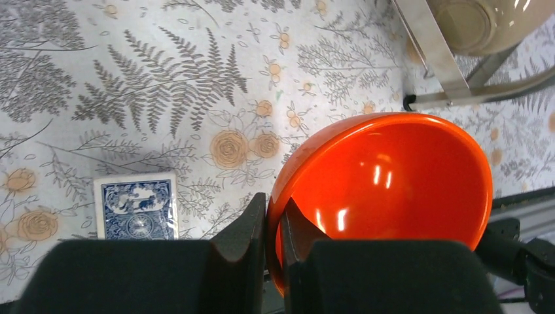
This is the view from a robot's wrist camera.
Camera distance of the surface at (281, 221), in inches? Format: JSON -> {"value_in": 4.2}
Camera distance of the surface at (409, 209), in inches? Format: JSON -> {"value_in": 6.5}
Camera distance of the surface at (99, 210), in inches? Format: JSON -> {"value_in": 9.2}
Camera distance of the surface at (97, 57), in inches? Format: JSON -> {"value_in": 9.4}
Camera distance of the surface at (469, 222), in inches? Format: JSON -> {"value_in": 5.6}
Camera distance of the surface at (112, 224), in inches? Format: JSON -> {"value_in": 9.3}
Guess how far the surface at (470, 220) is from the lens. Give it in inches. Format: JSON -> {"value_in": 5.6}
